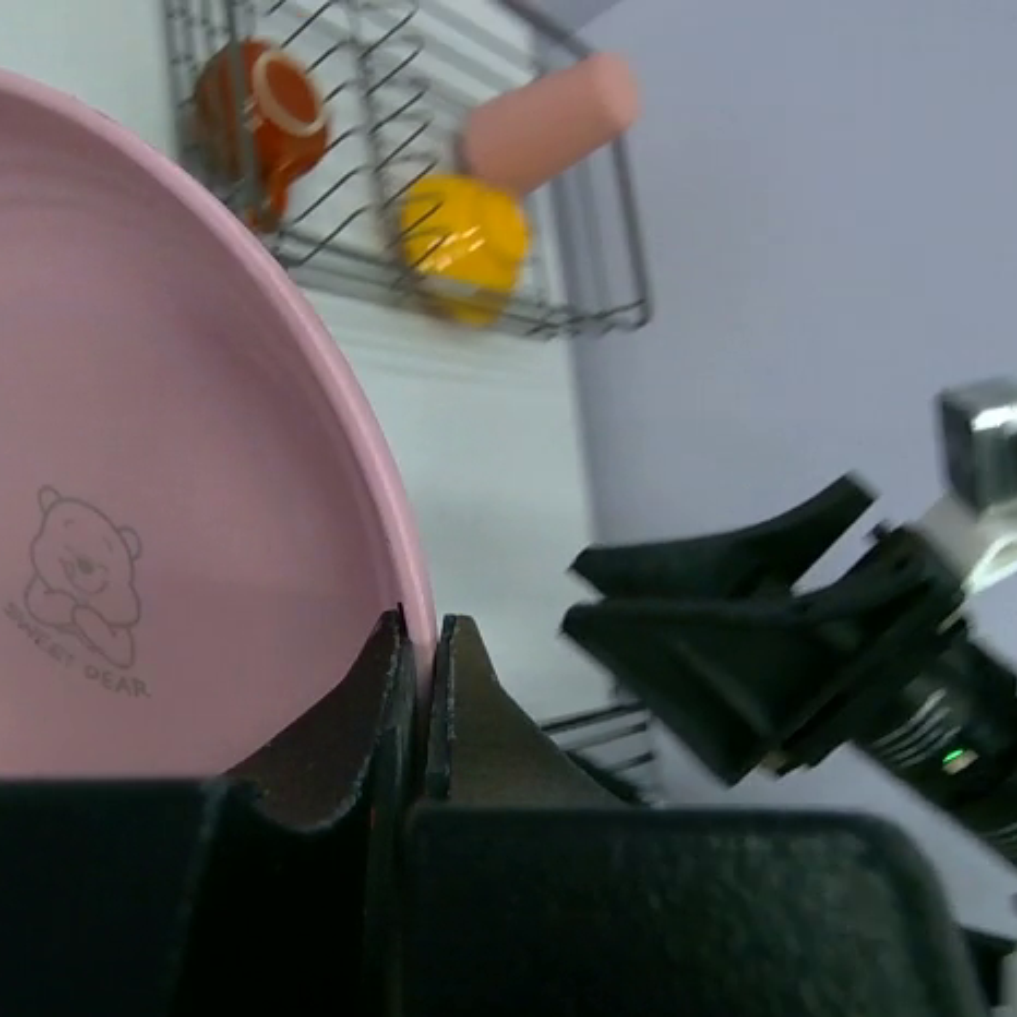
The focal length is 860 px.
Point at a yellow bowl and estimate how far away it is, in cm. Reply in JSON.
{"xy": [463, 228], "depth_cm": 63.5}
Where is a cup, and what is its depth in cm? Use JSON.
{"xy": [260, 110], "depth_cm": 48.0}
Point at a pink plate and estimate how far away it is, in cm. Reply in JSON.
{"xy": [94, 524], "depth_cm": 16.7}
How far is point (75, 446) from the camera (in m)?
0.162
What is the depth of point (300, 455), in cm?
14.8
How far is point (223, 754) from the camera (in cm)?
17.4
